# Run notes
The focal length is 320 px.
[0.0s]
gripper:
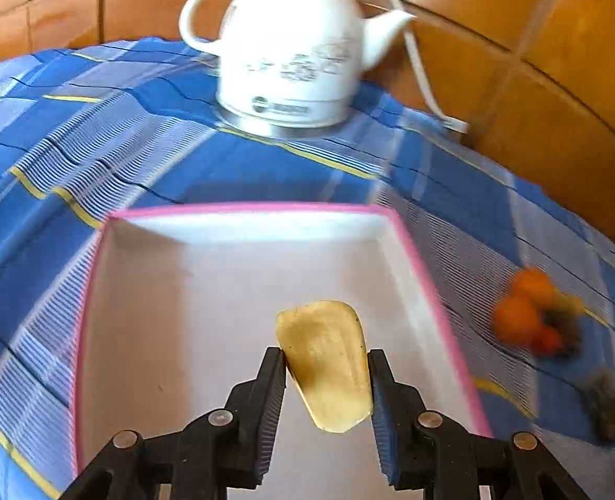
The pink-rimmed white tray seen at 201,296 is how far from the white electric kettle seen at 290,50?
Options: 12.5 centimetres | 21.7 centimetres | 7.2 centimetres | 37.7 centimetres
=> 21.7 centimetres
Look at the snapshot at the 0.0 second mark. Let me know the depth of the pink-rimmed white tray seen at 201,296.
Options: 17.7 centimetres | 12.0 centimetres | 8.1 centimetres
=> 17.7 centimetres
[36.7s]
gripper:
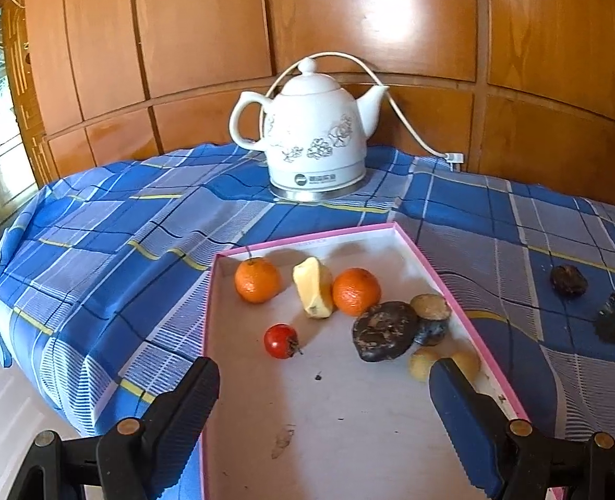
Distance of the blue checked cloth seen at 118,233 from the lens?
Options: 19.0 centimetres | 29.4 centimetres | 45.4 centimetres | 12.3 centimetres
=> 45.4 centimetres
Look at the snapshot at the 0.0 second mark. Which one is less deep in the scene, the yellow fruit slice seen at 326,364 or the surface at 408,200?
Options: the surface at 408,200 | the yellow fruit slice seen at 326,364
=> the yellow fruit slice seen at 326,364
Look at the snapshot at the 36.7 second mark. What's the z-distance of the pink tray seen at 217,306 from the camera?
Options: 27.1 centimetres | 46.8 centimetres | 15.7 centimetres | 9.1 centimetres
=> 27.1 centimetres
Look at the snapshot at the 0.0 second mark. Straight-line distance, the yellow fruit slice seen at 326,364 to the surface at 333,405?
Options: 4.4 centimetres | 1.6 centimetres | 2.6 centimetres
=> 1.6 centimetres
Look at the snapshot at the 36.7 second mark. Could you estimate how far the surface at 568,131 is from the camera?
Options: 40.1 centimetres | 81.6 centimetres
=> 40.1 centimetres
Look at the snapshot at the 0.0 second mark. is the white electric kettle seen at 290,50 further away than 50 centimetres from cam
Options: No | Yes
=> No
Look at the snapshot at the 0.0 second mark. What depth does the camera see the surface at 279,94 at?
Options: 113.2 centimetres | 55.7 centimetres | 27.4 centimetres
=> 27.4 centimetres
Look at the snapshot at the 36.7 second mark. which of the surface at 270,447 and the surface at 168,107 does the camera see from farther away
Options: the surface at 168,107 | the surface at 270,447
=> the surface at 168,107
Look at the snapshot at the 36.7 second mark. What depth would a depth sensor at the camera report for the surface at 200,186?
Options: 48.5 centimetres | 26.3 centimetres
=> 48.5 centimetres
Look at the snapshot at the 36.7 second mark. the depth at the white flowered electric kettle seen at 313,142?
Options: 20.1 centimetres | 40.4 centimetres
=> 40.4 centimetres
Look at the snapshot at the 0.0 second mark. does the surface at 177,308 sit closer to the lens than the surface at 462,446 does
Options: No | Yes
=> No
